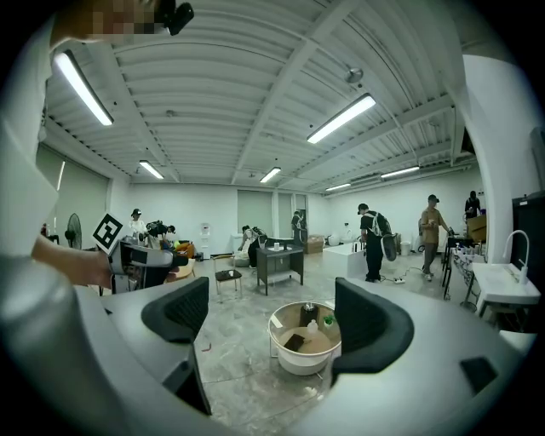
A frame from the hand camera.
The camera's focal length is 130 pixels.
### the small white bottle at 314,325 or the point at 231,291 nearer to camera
the small white bottle at 314,325

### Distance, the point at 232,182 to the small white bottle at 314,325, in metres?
4.72 meters

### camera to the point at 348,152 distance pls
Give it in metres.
2.78 meters

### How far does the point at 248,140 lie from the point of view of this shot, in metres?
2.23 meters

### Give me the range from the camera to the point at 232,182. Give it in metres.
4.61 meters

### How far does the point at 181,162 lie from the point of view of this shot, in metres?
3.01 meters

